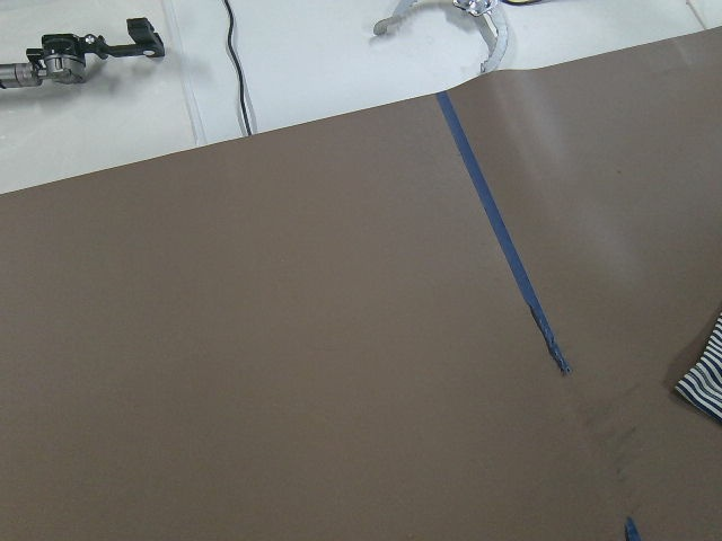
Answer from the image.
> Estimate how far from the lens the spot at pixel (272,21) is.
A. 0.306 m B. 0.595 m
B
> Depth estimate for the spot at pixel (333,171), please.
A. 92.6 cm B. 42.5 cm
B
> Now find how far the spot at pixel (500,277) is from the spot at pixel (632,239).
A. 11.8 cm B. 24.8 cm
A
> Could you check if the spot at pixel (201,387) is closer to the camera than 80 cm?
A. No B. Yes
B
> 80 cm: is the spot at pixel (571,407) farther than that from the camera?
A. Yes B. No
B
